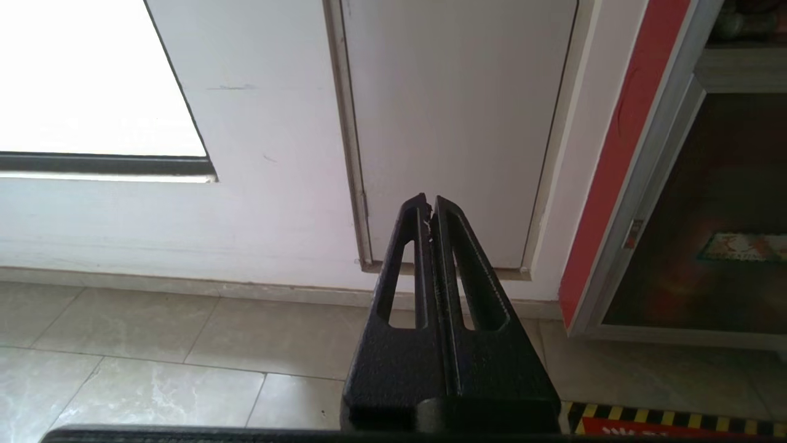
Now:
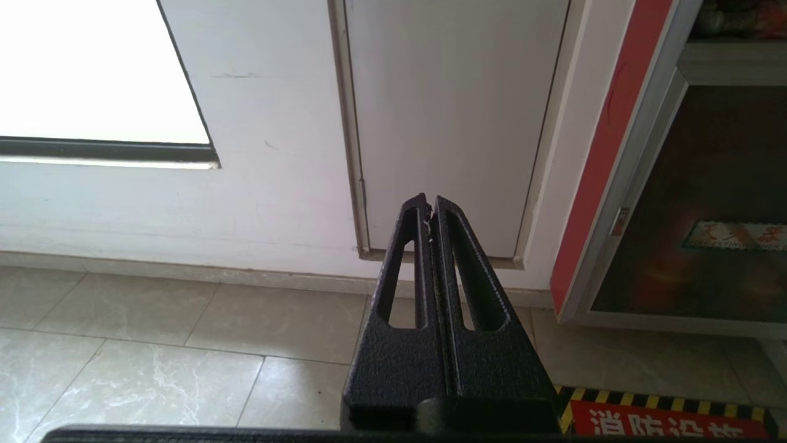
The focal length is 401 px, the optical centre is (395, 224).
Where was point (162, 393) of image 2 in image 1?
[161, 413]
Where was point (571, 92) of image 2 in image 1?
[579, 100]
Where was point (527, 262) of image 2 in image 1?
[535, 273]
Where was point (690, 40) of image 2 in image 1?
[708, 46]
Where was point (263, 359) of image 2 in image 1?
[264, 376]
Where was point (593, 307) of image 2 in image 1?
[604, 321]
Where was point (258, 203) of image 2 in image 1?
[257, 216]
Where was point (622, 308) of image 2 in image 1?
[635, 321]
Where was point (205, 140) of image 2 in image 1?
[202, 153]
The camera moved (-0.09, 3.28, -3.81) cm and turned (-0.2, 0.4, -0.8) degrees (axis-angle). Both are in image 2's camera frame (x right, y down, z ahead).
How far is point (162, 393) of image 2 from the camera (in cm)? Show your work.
Match in image 1: (161, 413)
Lens distortion: small
Without the rotation = (161, 413) rotated by (0.2, -0.4, 0.8) degrees = (155, 409)
Parallax in y = 409 - 393 = 16 px
Pixels from centre = 409 - 224 = 185 px
Depth = (focal length × move down - pixels from centre × move ahead) / parallax = (401 × 3.28 - 185 × (-3.81)) / 16 = (1315.28 - (-704.85)) / 16 = 2020.13 / 16 = 126.3 cm
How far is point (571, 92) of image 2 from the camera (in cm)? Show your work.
Match in image 1: (579, 100)
Lens distortion: small
Without the rotation = (579, 100) rotated by (0.2, -0.4, 0.8) degrees = (578, 101)
Parallax in y = 101 - 92 = 9 px, too small to triangulate
Estimated depth ≈ 95.8 cm
